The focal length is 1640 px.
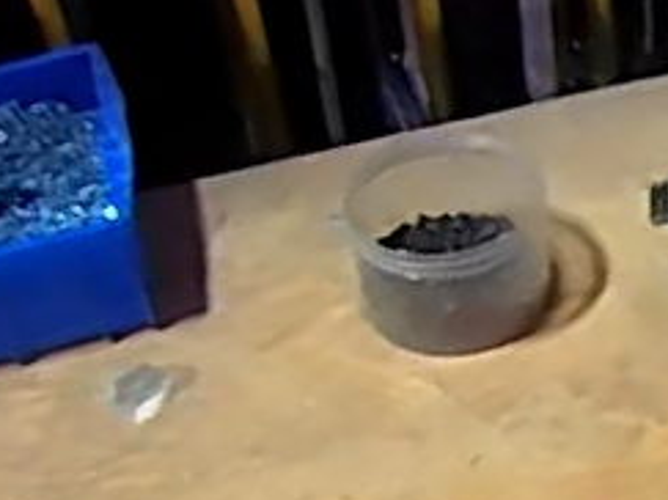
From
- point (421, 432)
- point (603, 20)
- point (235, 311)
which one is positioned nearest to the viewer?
point (421, 432)

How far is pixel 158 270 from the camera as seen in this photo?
975 millimetres

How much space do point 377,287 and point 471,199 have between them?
105mm

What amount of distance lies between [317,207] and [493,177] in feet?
0.380

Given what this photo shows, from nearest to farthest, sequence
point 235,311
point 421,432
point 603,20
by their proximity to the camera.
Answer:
1. point 421,432
2. point 235,311
3. point 603,20

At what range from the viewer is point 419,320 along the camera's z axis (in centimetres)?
95.1

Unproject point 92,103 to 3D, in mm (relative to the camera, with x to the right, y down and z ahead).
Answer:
(-157, -95, 1064)

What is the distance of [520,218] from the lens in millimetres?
1006

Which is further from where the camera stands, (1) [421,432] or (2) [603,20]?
(2) [603,20]

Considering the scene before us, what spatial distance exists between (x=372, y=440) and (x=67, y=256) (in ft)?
0.700

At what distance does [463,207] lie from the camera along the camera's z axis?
1.017 meters

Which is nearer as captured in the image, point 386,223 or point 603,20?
point 386,223

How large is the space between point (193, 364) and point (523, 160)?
24.0cm

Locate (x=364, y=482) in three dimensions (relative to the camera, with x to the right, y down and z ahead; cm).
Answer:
(1.6, 12.5, 87.8)

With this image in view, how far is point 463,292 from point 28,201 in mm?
279

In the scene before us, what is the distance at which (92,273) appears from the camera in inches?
38.09

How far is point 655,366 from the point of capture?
912 millimetres

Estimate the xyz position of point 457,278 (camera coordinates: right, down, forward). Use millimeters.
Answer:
(71, 17, 936)

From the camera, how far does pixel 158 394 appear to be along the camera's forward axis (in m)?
0.958

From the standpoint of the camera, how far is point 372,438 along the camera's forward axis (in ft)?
2.964

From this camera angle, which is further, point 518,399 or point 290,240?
point 290,240

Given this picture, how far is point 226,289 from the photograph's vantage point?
1001 millimetres

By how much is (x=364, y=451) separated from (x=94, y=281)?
0.197 metres
